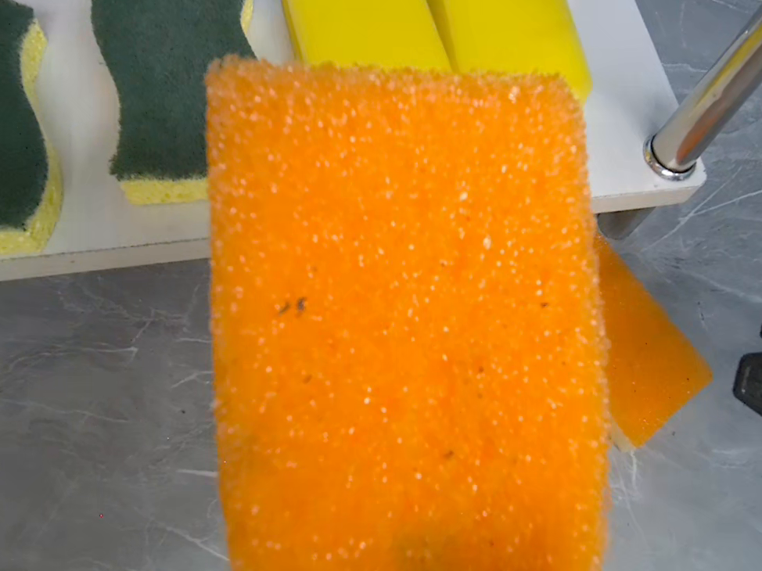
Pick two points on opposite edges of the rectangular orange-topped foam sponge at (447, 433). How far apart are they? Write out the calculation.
Real span: about 6.4 cm
Edge pixels: (217, 438), (608, 430)
Apparent span = sqrt((608 - 217)^2 + (438 - 430)^2) = 391 px
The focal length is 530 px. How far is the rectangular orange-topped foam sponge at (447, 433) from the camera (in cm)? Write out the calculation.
Depth = focal length * real span / apparent span = 530 * 6.4 / 391 = 8.7 cm
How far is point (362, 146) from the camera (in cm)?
9.0
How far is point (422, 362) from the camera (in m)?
0.087
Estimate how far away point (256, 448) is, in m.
0.081
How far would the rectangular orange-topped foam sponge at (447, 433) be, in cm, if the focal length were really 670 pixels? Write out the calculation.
Depth = focal length * real span / apparent span = 670 * 6.4 / 391 = 11.0 cm
